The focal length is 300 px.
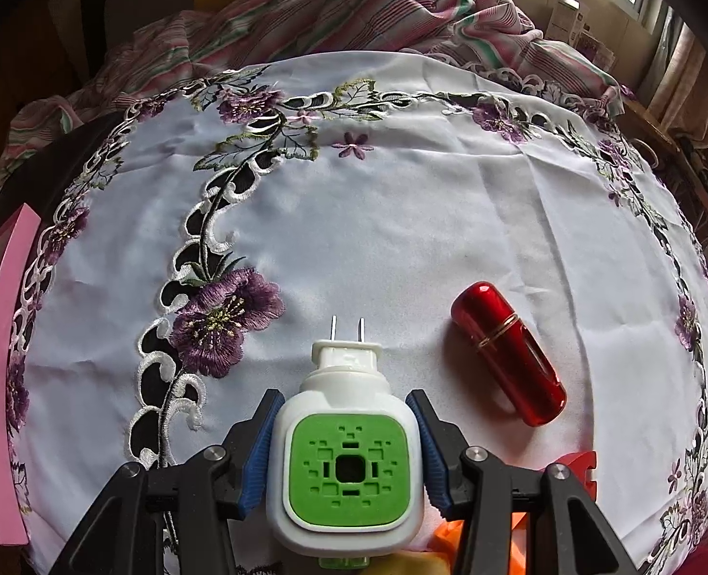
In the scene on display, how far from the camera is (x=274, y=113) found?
0.731ft

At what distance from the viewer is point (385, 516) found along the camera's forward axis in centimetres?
6.5

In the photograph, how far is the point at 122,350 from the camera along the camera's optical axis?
0.12 meters

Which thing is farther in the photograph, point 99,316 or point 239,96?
point 239,96

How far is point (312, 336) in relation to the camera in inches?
5.39

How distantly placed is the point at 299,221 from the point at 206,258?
58 mm

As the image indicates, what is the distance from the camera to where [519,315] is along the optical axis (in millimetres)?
146

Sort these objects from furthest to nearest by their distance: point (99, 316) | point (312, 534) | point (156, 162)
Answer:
1. point (156, 162)
2. point (99, 316)
3. point (312, 534)

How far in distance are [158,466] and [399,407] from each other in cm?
11.8

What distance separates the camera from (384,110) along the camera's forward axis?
0.743 feet

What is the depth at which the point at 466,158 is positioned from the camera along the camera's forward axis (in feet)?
0.66

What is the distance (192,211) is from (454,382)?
0.18 metres

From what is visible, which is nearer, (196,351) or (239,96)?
(196,351)

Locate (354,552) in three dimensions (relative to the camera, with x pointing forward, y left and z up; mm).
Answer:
(61, -1, -76)

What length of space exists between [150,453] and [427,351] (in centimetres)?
14.6

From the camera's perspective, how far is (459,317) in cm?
13.2

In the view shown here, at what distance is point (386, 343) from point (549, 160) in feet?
0.73

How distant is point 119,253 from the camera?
0.505 feet

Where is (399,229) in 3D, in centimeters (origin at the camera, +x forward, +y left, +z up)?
(16.8, -2.6, 3.4)

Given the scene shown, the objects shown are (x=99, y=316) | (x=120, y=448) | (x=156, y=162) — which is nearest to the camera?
(x=120, y=448)

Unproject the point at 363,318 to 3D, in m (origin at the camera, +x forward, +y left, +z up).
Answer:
(0.142, -0.005, -0.015)

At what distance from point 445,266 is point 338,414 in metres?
0.10

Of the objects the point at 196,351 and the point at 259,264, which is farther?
the point at 259,264
